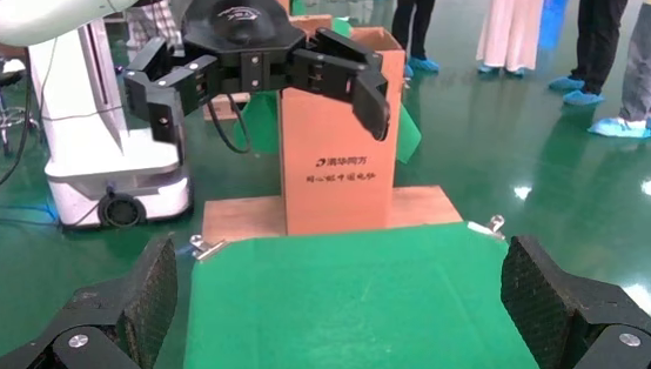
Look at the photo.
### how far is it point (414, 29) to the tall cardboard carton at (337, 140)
About 2.46 m.

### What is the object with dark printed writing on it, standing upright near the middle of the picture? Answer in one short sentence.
It is a tall cardboard box.

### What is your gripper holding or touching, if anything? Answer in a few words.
Nothing at all.

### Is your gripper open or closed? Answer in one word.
Open

